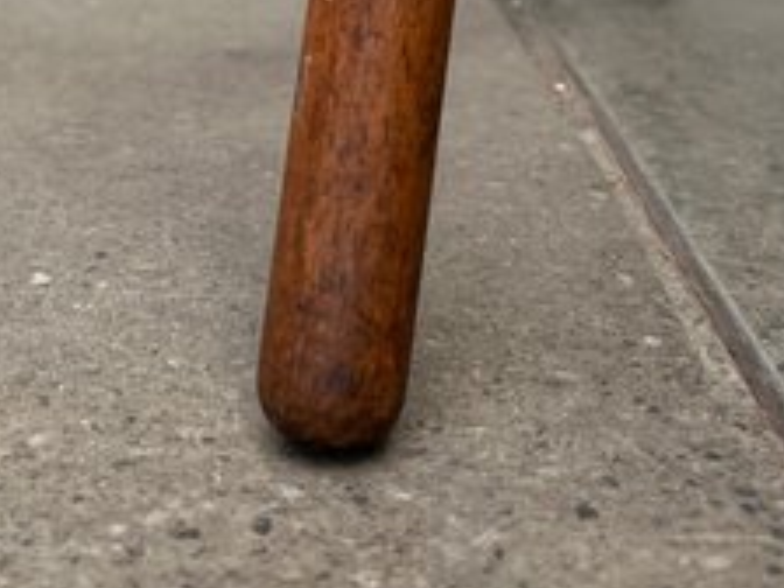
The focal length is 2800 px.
distance from camera to the rounded leg tip at (330,418)? A rough figure will do. Write numbers in words.
Five hundred ninety-nine millimetres
How big is the rounded leg tip at (330,418) along its longest side? A rough figure will do. Write numbers in words.
Twenty-nine millimetres
